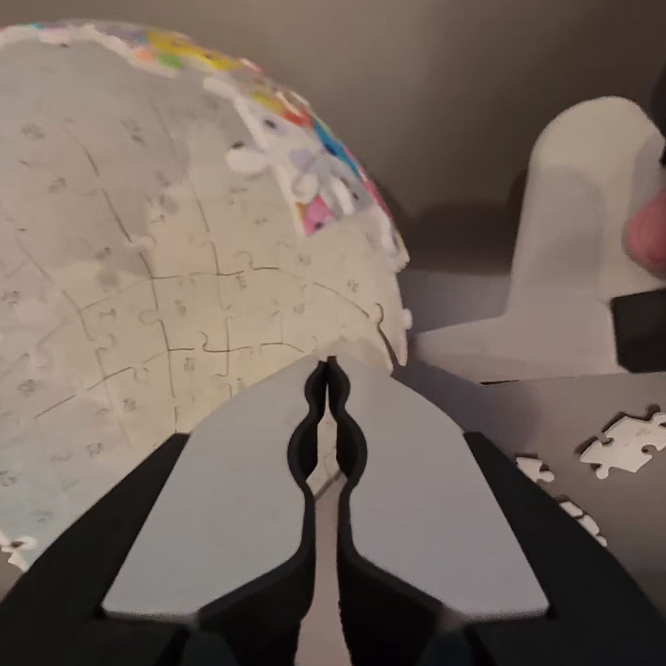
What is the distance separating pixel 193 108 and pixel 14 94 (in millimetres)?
38

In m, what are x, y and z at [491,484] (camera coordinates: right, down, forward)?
(0.029, 0.028, 0.080)

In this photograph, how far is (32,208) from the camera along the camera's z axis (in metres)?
0.134

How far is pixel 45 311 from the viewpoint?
15.4 cm

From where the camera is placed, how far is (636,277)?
9.9 centimetres

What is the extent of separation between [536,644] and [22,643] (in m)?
0.066

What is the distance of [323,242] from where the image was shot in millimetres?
128

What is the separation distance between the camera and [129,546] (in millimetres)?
68

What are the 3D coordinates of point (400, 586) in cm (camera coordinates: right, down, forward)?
(1.0, 3.7, 6.2)

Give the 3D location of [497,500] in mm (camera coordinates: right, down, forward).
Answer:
(28, 30, 77)

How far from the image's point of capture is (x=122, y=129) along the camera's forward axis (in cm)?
12.8

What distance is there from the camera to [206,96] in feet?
0.377

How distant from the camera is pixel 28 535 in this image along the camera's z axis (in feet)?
0.423

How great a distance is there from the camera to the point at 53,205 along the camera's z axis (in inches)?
5.45
